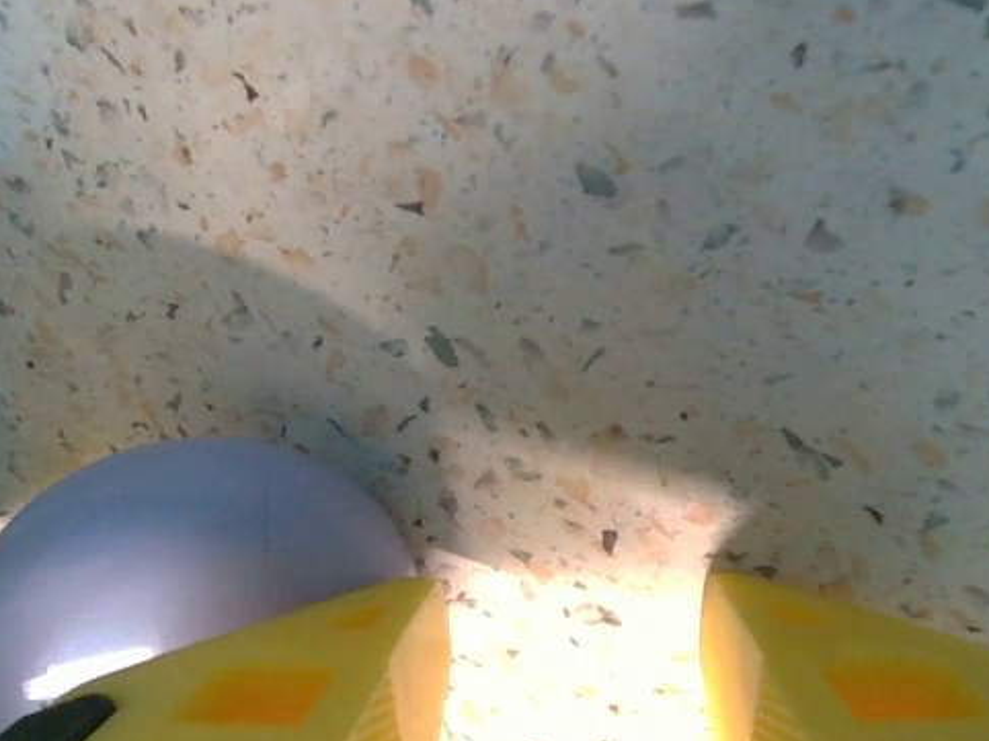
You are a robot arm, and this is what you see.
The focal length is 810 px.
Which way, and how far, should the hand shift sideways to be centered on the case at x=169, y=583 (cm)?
left by 4.0 centimeters
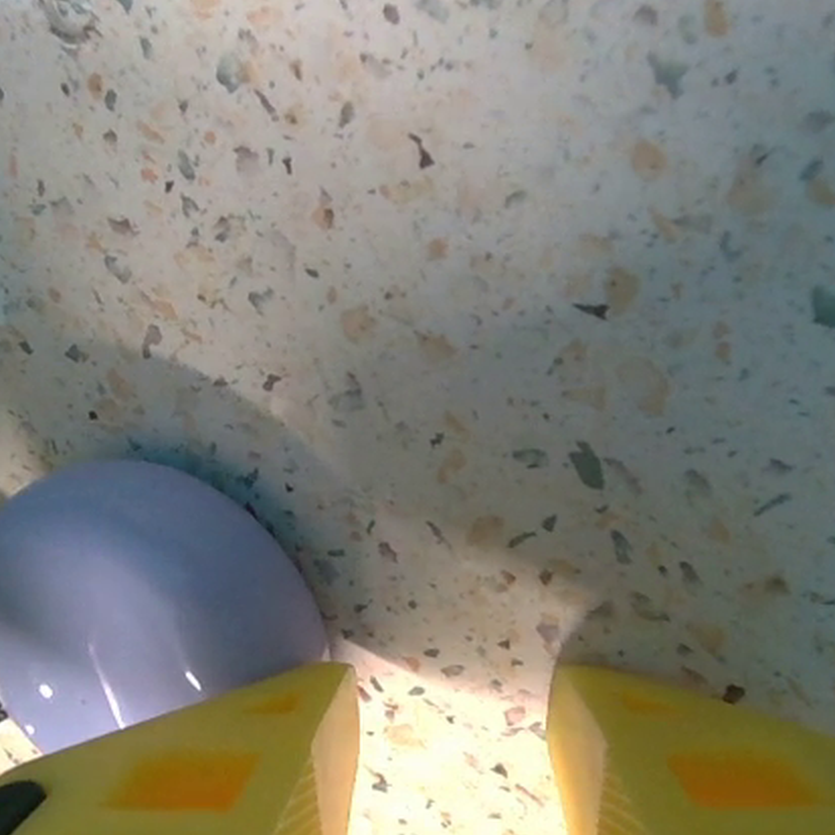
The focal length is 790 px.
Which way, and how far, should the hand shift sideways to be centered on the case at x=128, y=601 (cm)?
left by 3.7 centimeters
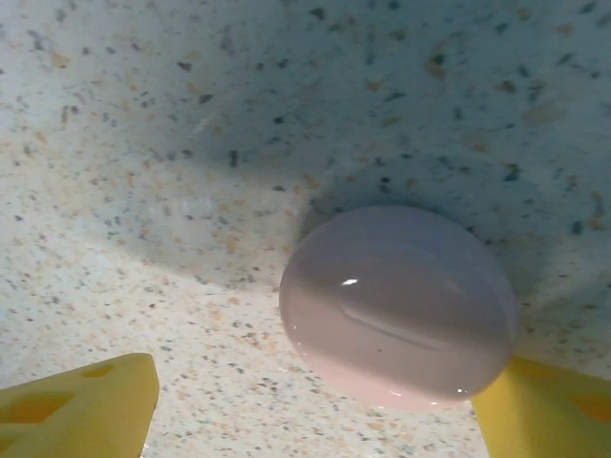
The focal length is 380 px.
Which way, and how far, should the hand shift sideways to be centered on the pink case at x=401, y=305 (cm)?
right by 1.7 centimeters
